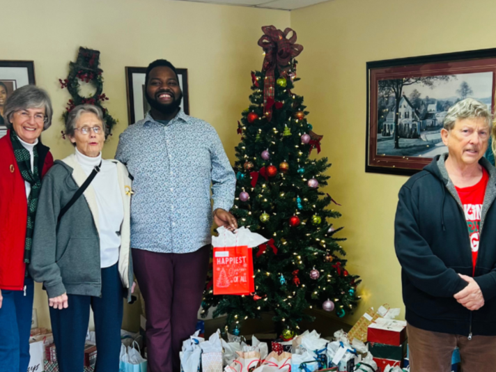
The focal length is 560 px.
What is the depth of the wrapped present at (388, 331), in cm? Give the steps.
Opposite edges: (367, 331), (405, 331)
True size: about 20.8 cm
Apparent size = 405 - 367 = 38 px
Distance from the camera = focal length * true size / apparent size = 560 * 20.8 / 38 = 306.5 cm
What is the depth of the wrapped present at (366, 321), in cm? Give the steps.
Opposite edges: (386, 304), (360, 340)
True size: about 26.5 cm
Apparent size = sqrt((386 - 360)^2 + (340 - 304)^2) = 44 px
Distance from the camera = focal length * true size / apparent size = 560 * 26.5 / 44 = 337.3 cm
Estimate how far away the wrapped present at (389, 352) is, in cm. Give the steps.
Opposite edges: (368, 350), (406, 350)
True size: about 19.8 cm
Apparent size = 406 - 368 = 38 px
Distance from the camera = focal length * true size / apparent size = 560 * 19.8 / 38 = 291.8 cm
